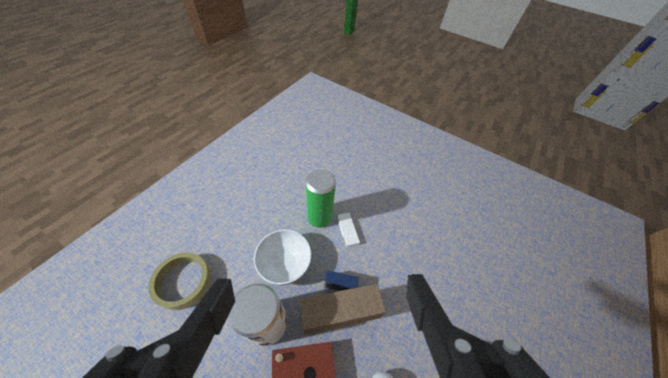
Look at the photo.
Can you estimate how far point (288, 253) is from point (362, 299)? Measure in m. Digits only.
0.170
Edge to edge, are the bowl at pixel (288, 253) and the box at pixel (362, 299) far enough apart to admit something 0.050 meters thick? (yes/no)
No.
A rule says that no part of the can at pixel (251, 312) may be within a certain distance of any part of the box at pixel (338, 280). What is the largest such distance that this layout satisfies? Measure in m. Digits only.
0.077
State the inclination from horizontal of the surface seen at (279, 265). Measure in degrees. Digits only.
0
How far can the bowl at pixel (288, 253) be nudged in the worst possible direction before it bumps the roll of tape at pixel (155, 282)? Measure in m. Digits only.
0.084
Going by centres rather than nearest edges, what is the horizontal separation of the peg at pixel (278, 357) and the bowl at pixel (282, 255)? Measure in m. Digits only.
0.154
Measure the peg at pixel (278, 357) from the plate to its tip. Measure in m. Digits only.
0.014
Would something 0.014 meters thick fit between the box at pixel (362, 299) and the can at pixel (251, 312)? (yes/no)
Yes.
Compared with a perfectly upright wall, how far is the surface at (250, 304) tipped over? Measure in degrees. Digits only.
90
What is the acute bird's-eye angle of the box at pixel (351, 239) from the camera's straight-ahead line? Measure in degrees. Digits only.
20
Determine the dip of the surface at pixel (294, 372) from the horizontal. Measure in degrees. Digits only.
0
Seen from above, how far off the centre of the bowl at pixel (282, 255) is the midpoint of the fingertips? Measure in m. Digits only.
0.155
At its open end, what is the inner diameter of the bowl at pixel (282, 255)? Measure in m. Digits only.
0.096
